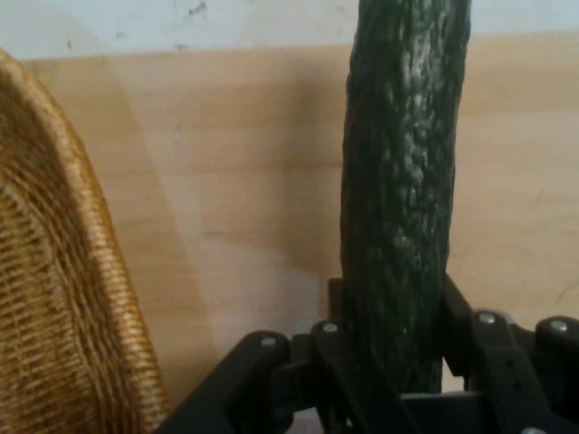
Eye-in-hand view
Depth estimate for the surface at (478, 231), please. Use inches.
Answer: I'd say 10.3 in.
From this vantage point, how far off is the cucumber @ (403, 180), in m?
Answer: Approximately 0.147 m.
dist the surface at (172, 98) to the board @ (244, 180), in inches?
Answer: Roughly 2.3 in.
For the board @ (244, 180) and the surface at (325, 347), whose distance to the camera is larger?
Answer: The farther one is the board @ (244, 180).
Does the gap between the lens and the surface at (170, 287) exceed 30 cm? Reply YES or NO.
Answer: NO
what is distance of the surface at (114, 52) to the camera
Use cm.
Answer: It's roughly 30.0 cm from the lens.
